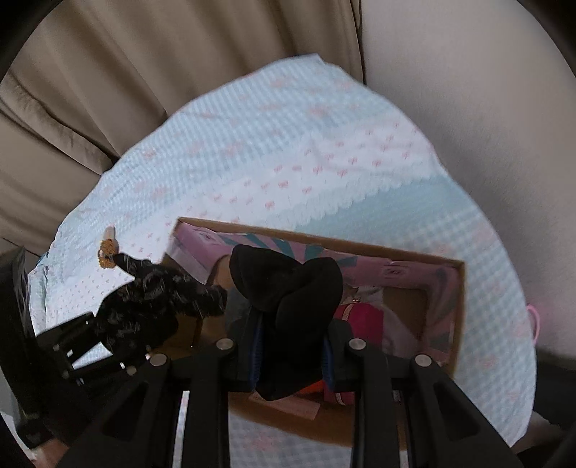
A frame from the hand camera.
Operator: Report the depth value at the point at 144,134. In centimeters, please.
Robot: Approximately 61.8 cm.
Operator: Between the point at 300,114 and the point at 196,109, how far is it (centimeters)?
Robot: Approximately 28.1 cm.
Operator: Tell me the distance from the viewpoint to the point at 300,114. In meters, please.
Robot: Approximately 0.393 m.
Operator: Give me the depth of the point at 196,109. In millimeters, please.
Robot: Approximately 456 mm.
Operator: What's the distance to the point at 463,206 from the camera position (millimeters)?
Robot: Approximately 254 mm.
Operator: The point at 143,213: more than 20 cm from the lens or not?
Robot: Yes.
